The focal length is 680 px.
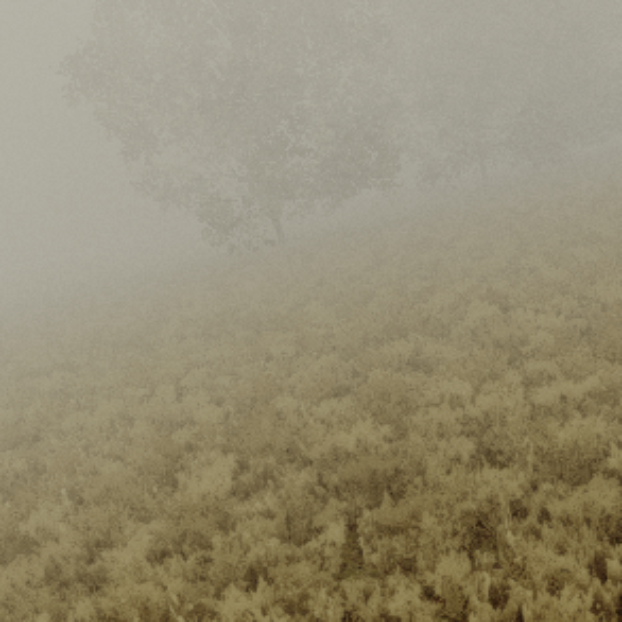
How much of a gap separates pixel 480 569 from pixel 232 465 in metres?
3.21

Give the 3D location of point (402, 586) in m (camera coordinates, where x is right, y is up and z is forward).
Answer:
(0.70, -2.12, 4.91)

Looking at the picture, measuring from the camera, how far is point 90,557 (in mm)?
6970

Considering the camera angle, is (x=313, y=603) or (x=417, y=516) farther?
(x=417, y=516)

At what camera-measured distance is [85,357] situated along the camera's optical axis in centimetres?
1657

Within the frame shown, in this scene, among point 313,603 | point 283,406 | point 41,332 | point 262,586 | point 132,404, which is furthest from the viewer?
point 41,332

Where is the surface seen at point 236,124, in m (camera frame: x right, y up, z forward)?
(-3.01, 7.49, 29.95)

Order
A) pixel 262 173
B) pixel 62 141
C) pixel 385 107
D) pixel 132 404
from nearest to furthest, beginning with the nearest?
pixel 132 404 < pixel 262 173 < pixel 385 107 < pixel 62 141

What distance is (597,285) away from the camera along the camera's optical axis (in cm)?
1261

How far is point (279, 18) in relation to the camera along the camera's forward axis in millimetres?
33504

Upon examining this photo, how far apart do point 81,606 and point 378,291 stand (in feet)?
38.5

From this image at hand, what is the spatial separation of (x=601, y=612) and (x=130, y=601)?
3414 millimetres

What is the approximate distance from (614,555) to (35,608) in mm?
5190

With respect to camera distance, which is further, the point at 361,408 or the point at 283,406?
the point at 283,406

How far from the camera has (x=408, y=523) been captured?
18.9 feet

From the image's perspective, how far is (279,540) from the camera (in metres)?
6.05

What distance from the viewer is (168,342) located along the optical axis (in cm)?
1711

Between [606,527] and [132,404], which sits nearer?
[606,527]
